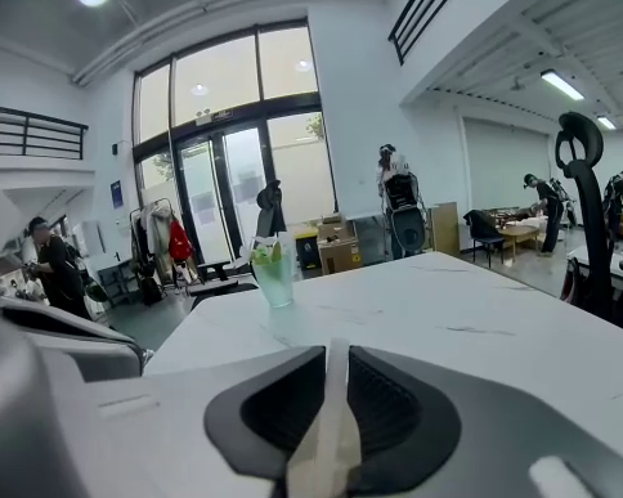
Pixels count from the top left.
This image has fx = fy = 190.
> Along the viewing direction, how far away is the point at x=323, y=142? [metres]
It's roughly 2.807 metres from the lens.
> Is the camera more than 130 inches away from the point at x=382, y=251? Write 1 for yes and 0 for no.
0
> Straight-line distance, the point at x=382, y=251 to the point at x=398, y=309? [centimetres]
Somewhere around 238.0 centimetres.
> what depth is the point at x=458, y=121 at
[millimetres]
Somewhere near 2279 millimetres.
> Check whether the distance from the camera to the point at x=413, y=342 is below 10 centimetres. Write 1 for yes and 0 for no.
0
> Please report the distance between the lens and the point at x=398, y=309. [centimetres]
The depth is 29.2 centimetres.
